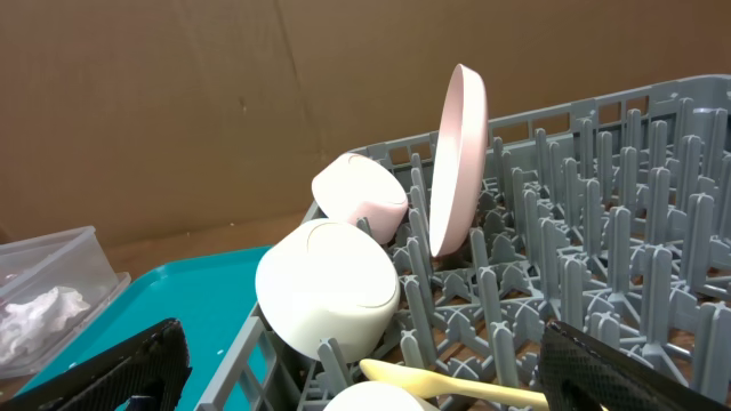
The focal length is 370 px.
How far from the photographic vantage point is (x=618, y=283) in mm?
300

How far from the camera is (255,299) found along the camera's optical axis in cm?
45.3

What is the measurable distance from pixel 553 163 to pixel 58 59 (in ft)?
2.521

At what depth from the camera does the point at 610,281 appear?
30.9 centimetres

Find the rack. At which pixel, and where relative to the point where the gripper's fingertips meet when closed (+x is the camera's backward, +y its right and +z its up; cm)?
(490, 295), offset (-15.9, 8.8, -2.8)

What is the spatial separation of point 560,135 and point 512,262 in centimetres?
23.3

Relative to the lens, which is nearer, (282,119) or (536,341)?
(536,341)

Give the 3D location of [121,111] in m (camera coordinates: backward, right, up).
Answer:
(-0.628, -0.411, 0.158)

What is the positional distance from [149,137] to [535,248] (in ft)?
2.074

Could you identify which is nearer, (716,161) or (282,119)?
(716,161)

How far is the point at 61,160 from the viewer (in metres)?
0.689

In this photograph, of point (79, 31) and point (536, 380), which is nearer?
point (536, 380)

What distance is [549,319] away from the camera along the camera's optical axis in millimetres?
315

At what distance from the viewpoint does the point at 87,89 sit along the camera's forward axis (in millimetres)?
618

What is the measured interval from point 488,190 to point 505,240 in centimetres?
15.6

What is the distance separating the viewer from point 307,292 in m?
0.251

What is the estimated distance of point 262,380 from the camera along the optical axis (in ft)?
0.923

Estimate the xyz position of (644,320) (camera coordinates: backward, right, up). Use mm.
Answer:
(-256, 197, -81)
